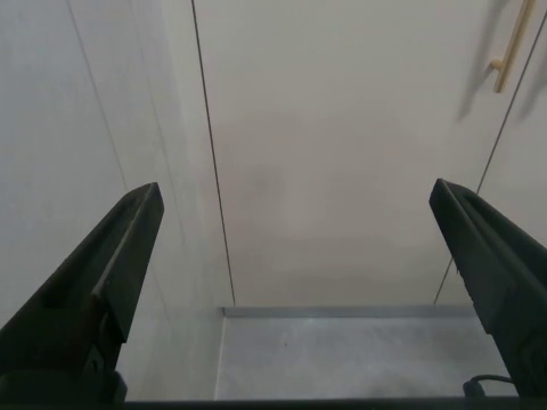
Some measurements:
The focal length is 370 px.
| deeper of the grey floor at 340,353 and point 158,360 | The grey floor at 340,353 |
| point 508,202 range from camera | 57.7 cm |
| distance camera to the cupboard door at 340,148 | 51.0 cm |
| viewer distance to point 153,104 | 36.1 cm |
